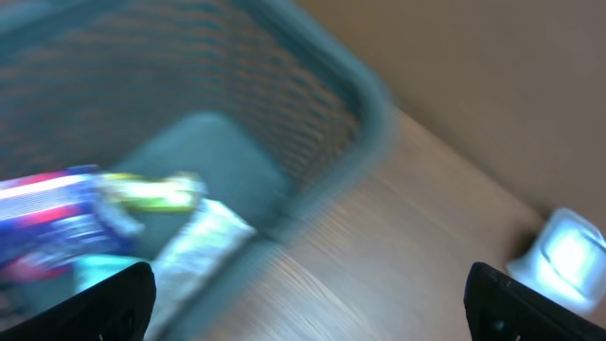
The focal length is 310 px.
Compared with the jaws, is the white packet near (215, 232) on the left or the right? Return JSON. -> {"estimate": "left"}
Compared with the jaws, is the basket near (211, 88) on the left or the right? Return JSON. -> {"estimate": "left"}
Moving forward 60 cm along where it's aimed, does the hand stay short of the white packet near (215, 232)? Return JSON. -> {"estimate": false}
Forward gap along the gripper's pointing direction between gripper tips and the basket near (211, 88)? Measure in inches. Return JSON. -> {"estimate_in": 16.1}
